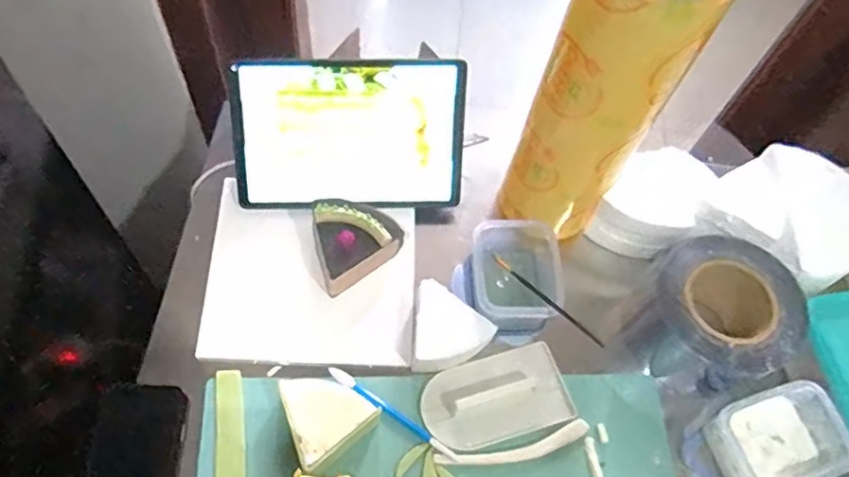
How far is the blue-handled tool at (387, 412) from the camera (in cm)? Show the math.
Opposite edges: (329, 371), (442, 449)
True size across the view ~ 13.2 cm
Size in the image = sqrt((442 - 329)**2 + (449 - 371)**2) = 137 px
Focal length ~ 620 px
Depth = focal length * true size / size in the image = 620 * 13.2 / 137 = 59.7 cm
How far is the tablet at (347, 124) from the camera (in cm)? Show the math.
Opposite edges: (231, 133), (464, 133)
True size across the view ~ 24.6 cm
Size in the image = 464 - 231 = 233 px
Depth = focal length * true size / size in the image = 620 * 24.6 / 233 = 65.5 cm
